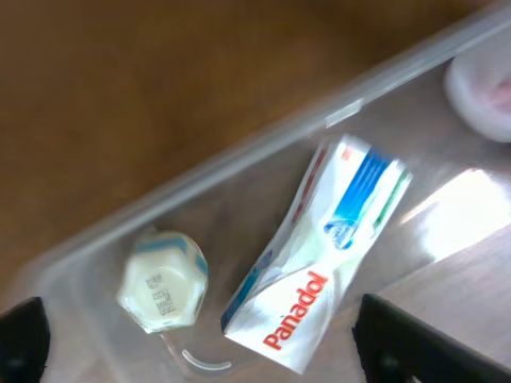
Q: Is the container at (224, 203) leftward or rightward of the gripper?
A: right
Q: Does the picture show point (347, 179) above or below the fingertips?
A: above
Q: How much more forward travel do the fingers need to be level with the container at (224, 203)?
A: 11.7 cm
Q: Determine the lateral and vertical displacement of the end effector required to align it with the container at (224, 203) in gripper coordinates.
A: 1.2 cm right, 2.7 cm down
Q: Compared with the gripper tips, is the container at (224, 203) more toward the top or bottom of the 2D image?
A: top
